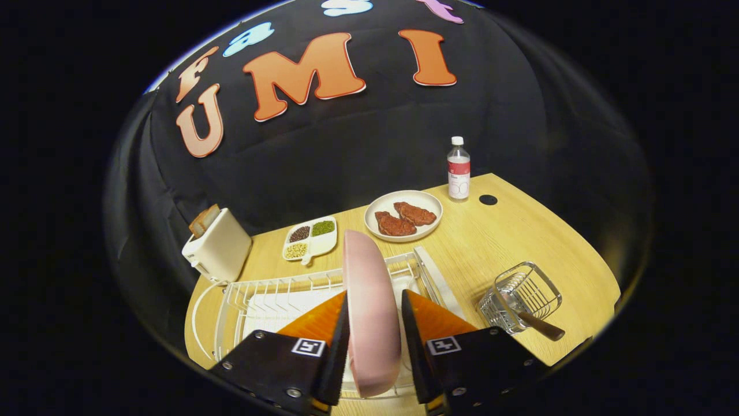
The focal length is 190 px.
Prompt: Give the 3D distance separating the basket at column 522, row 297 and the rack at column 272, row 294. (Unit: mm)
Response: distance from the basket at column 522, row 297 to the rack at column 272, row 294 is roughly 449 millimetres

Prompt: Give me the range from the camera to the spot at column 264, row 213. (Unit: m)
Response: The spot at column 264, row 213 is at a depth of 0.609 metres.

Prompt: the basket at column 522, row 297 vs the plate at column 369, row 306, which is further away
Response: In terms of distance to the camera, between the basket at column 522, row 297 and the plate at column 369, row 306 the larger belongs to the basket.

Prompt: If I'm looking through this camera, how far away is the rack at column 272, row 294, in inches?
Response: The camera is separated from the rack at column 272, row 294 by 12.4 inches.

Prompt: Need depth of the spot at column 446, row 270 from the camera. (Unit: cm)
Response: The distance from the camera to the spot at column 446, row 270 is 30.8 centimetres.

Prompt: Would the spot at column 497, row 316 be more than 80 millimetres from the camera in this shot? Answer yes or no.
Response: Yes.

